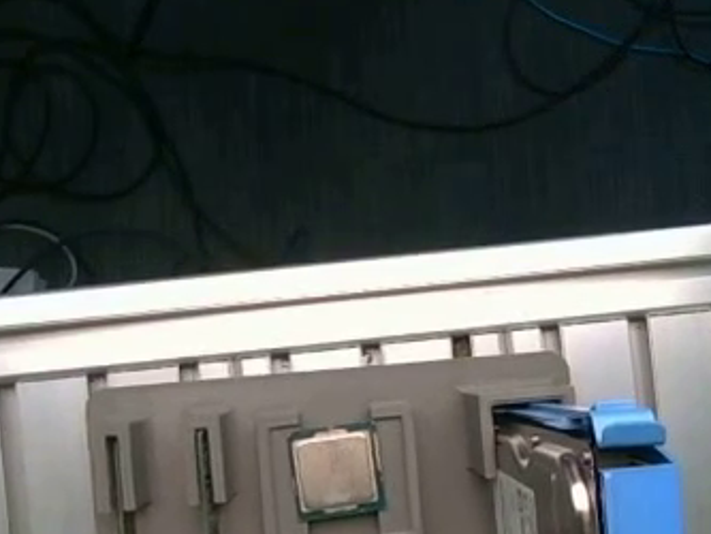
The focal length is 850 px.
Q: the small chip, width
A: approximately 33 mm
Q: For this image, determine the depth of the small chip.
A: approximately 348 mm
